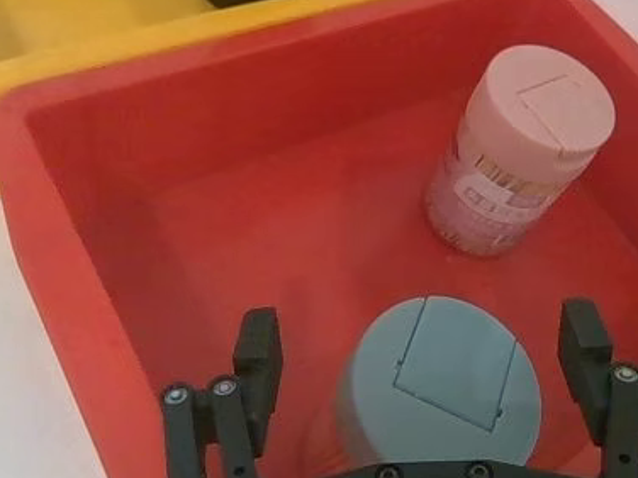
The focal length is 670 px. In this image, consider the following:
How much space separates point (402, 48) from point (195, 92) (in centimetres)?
9.0

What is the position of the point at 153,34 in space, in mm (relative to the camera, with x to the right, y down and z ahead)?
(-54, -67, 220)

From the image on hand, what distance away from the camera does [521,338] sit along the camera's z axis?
26.4 centimetres

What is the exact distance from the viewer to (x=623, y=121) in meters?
0.273

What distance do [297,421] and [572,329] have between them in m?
0.112

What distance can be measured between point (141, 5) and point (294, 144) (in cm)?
10.5

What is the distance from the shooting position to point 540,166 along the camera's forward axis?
221mm

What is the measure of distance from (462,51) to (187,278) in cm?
15.6

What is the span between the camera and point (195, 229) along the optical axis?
26.6cm

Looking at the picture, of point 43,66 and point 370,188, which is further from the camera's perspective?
point 370,188

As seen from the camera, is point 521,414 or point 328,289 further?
point 328,289

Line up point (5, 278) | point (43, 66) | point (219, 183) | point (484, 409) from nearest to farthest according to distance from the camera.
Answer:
1. point (484, 409)
2. point (43, 66)
3. point (5, 278)
4. point (219, 183)

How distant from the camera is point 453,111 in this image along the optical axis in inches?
12.45

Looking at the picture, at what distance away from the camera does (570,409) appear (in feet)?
0.823

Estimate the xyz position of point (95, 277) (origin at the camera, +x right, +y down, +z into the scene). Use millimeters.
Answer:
(-57, 9, 180)

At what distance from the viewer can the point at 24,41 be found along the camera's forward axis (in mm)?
298

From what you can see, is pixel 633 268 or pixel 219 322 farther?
pixel 633 268

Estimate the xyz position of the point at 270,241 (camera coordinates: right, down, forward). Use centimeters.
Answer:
(-1.9, 0.1, 26.9)

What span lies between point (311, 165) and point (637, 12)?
6.19 inches

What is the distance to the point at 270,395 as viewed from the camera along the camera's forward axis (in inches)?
6.21

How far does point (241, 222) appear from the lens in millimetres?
270

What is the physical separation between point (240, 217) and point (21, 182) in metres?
0.096

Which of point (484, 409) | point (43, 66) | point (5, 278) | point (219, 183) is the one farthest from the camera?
point (219, 183)
